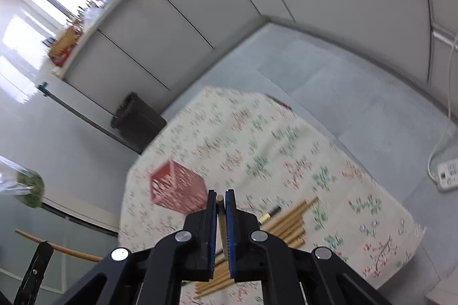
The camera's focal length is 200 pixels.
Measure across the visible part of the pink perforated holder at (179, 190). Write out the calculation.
True size ≈ 9.4 cm
Edges: (171, 209), (185, 167)
Apparent size = √((185 − 171)² + (209 − 167)²) = 44 px
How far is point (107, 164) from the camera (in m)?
0.965
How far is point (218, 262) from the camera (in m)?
0.319
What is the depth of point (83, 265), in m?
0.414
